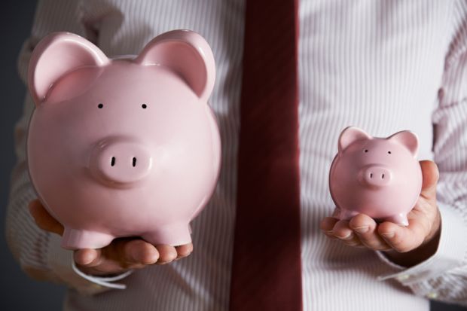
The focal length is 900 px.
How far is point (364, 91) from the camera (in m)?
0.830
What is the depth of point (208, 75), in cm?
68.9
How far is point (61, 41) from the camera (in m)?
0.682
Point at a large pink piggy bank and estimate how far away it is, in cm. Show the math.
Pixel: (123, 137)
Edge pixels: (120, 57), (125, 235)
Size in the image = sqrt((125 - 120)^2 + (235 - 57)^2) = 178 px
Physical size ≈ 13.3 cm
Depth = focal length * physical size / size in the image = 900 * 13.3 / 178 = 67.2 cm
